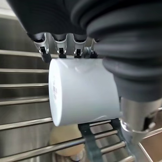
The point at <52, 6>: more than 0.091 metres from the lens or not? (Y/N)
N
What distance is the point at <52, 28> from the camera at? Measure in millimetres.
Approximately 83 millimetres.
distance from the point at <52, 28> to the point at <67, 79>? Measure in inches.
They're about 2.2 inches apart.
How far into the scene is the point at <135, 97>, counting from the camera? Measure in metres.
It's about 0.068 metres away.
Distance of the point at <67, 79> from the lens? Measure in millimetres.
124 millimetres from the camera.
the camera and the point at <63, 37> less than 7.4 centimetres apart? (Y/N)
N
